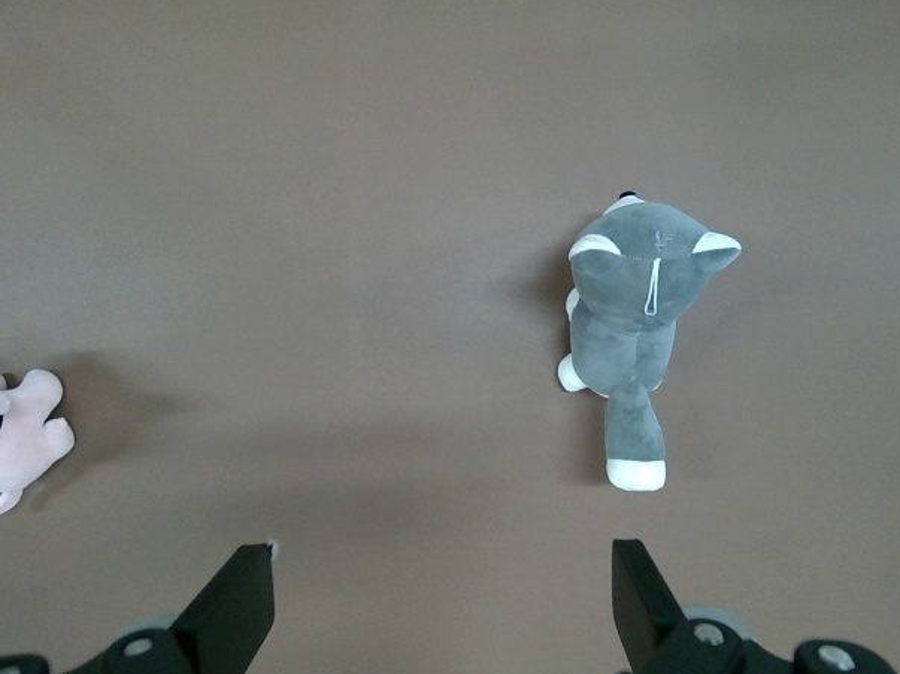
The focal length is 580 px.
(1) Along the gripper's pointing direction, would the grey-and-white plush dog at pixel (x=642, y=316) lie beyond a 20 cm advance?
Solution: Yes.
(2) How far to the left or right of where the gripper is pointing is the grey-and-white plush dog at pixel (x=642, y=316) in cm?
Solution: 15.1 cm to the right.
(3) Teleop question: on the wrist feed, do I drive up or down to aim at the grey-and-white plush dog at pixel (x=642, y=316)?
Solution: Up.
